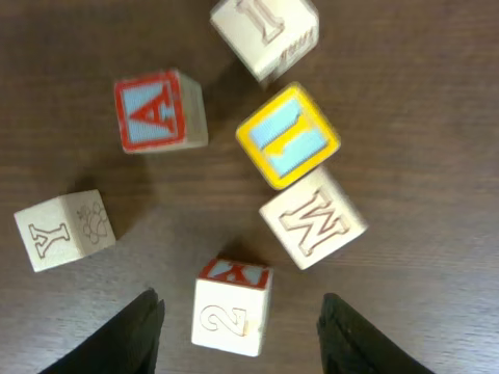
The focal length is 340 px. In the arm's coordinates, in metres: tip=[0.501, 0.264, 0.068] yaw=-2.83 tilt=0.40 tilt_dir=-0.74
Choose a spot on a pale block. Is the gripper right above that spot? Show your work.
Pale block: pixel (314, 219)
Going straight down, the gripper lands at: (270, 245)
Error right in the image ≈ 0.021 m
Error up in the image ≈ 0.020 m
Image right, in the arm's axes = (cos(yaw), sin(yaw)) = (cos(-2.83), sin(-2.83)) = (-0.952, -0.307)
Image up, in the arm's axes = (-sin(yaw), cos(yaw)) = (0.307, -0.952)
Move = error right × image right + error up × image up = 0.021 × (-0.952, -0.307) + 0.020 × (0.307, -0.952) = (-0.014, -0.025) m
Goal = tip + move = (0.501, 0.264) + (-0.014, -0.025) = (0.487, 0.239) m
Distance to move = √((-0.014)² + (-0.025)²) = 0.029 m
Lined up (within 0.02 m)? 0.029 ≥ 0.02, so no
